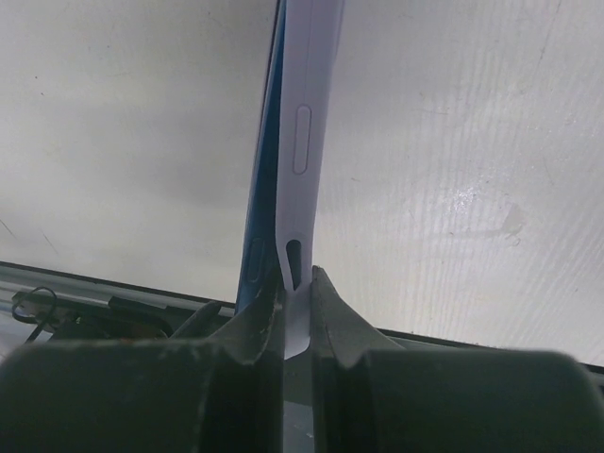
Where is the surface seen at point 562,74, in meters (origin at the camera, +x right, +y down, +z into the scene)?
(0.098, -0.058, 0.137)

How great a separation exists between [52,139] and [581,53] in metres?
0.277

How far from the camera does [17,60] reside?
0.197m

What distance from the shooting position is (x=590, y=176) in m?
0.160

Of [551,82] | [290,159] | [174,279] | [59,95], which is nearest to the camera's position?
[290,159]

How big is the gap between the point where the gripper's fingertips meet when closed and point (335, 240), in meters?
0.080

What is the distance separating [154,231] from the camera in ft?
0.875

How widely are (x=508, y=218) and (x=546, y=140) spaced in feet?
0.146

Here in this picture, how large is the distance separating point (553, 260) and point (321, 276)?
0.143m

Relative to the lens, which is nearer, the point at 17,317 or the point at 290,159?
the point at 290,159

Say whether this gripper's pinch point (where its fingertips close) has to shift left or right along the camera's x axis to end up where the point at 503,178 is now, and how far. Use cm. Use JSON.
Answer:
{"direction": "right", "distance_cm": 9.6}

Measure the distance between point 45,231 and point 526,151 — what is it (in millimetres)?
349

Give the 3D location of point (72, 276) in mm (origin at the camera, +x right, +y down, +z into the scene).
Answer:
(-222, 47, 351)

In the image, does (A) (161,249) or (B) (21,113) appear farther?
(A) (161,249)

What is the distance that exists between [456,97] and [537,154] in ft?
0.148

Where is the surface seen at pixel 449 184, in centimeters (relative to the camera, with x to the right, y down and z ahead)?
(7.3, -2.1, 18.0)

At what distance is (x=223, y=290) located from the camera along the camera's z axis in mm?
296

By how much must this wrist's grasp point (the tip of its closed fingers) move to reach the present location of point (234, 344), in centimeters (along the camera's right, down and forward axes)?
(-1.3, 0.7, -7.4)

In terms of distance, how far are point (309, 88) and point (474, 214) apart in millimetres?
136

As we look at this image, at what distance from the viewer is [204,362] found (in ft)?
0.107

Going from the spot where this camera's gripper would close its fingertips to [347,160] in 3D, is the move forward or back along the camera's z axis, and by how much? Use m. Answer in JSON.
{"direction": "forward", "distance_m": 0.037}

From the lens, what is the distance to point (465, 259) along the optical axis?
210 mm

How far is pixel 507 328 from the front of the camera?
0.797ft

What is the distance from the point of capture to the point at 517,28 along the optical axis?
0.132 meters

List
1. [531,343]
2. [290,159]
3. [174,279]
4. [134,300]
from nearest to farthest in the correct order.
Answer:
[290,159] < [531,343] < [174,279] < [134,300]

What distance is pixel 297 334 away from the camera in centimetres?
12.6

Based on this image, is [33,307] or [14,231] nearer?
[14,231]
